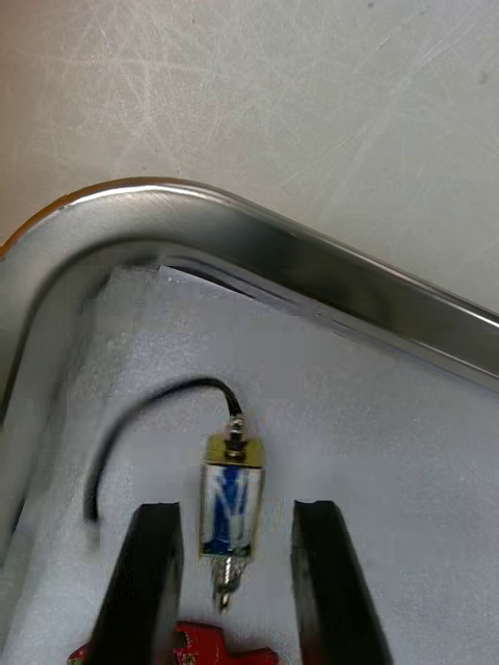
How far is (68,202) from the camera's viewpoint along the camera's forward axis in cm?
7.6

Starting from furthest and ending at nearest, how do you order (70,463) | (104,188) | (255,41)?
(70,463) → (255,41) → (104,188)

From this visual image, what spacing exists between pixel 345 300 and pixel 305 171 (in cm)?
4.1

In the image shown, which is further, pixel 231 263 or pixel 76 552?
pixel 76 552

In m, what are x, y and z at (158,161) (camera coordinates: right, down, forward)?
(-0.021, -0.041, 0.103)

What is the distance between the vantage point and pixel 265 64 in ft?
0.320

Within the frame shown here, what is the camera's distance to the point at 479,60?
9.8cm

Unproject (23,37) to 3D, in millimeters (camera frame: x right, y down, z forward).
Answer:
(-51, -68, 96)

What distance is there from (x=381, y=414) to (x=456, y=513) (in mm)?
44

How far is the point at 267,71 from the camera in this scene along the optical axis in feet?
0.321

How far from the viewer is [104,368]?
0.113 m

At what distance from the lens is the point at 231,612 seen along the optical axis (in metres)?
0.137

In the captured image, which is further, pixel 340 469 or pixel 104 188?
pixel 340 469

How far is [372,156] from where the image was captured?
0.338ft

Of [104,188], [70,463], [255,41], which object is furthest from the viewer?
[70,463]

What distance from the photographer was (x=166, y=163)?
0.339 feet

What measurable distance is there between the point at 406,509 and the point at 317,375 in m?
0.055

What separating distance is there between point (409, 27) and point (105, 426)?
13.0 cm

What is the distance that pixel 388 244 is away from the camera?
4.29 inches

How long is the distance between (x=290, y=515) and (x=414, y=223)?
0.307ft

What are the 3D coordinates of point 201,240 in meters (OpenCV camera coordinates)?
(-0.007, -0.016, 0.078)

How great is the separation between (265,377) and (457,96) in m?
0.087
